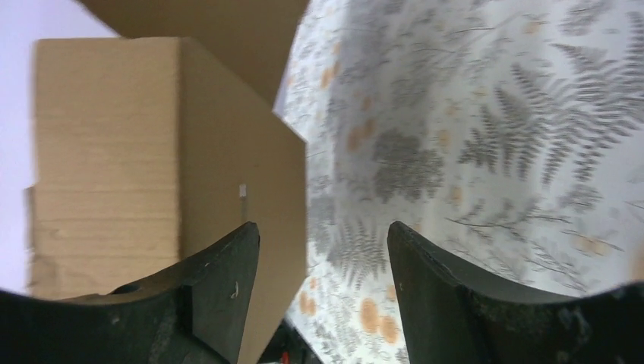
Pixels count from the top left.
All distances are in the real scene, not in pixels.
* **dist the spot at (207, 91) to the spot at (61, 256):** 4 in.
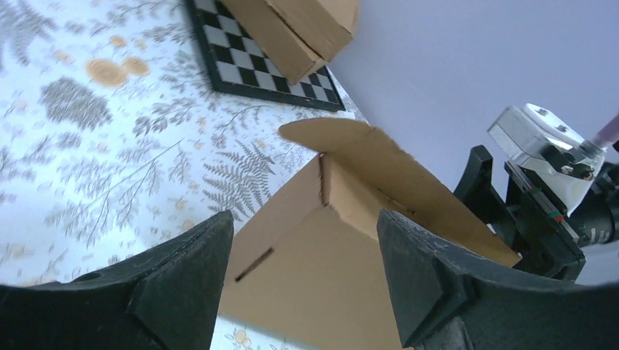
* **dist the spot at (379, 265) to the spot at (231, 190):** 9 in.
